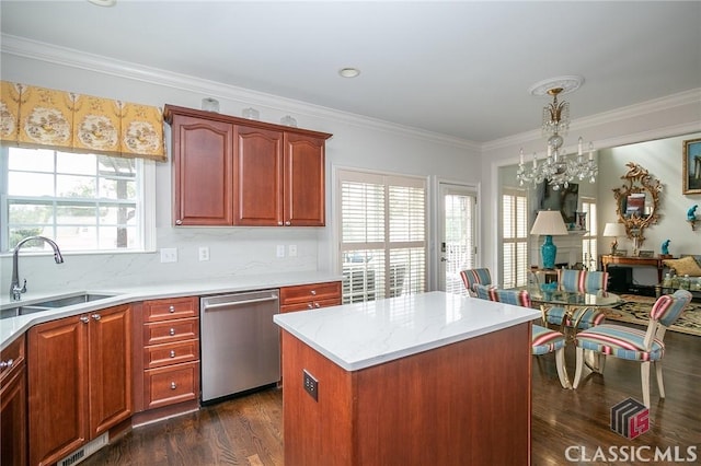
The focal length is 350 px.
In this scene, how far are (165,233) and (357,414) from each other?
2.40m

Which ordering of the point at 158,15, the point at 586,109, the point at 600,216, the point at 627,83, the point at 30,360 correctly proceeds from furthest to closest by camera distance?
the point at 600,216 → the point at 586,109 → the point at 627,83 → the point at 158,15 → the point at 30,360

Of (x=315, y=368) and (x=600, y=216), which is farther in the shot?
(x=600, y=216)

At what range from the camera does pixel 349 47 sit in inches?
97.1

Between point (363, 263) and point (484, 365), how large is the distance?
7.96 feet

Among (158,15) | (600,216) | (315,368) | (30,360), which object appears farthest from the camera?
(600,216)

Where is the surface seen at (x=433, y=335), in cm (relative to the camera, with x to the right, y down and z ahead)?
(34, 42, 141)

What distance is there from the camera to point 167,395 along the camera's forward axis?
7.99 ft

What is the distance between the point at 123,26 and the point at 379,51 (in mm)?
1698

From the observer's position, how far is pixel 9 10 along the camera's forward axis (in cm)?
206

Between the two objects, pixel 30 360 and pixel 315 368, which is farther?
pixel 30 360

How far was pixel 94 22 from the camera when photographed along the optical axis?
218 cm

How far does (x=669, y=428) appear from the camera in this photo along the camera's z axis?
227 centimetres

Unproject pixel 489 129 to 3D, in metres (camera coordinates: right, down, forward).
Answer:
(1.81, -1.35, 4.52)

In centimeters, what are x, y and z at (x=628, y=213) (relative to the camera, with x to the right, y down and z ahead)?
(606, -42, 757)

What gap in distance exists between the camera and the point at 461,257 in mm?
4980

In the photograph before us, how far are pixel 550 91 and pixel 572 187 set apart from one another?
16.1ft

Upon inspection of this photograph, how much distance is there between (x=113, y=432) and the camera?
2.23m

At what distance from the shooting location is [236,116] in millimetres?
3082

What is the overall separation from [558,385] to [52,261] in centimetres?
404

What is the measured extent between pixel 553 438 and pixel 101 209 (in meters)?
3.62

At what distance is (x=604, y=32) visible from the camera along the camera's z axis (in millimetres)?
2281

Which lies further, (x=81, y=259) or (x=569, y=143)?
(x=569, y=143)
